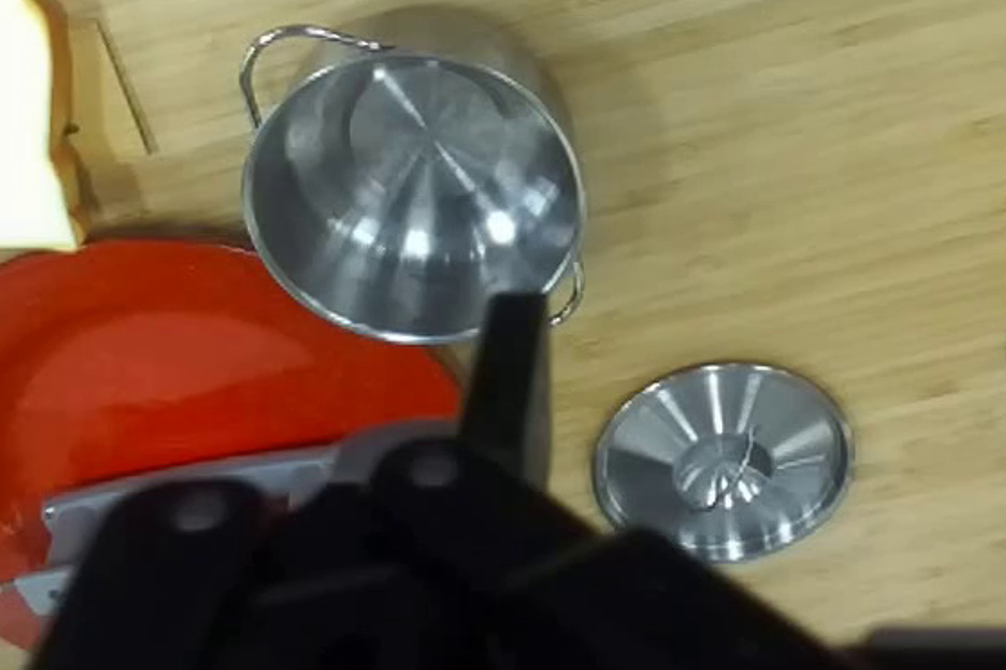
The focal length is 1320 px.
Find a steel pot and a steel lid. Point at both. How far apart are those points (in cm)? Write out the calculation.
Steel pot: pixel (412, 187), depth ~ 52.8 cm
Steel lid: pixel (723, 457), depth ~ 61.4 cm
Difference in the image plane ~ 18.0 cm
Depth difference = 61.4 - 52.8 = 8.6 cm
Straight-line distance = sqrt(difference in the image plane**2 + depth difference**2) = sqrt(18.0**2 + 8.6**2) = 19.9 cm
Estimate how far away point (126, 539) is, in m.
0.104
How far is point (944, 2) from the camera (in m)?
0.512
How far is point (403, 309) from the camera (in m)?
0.506
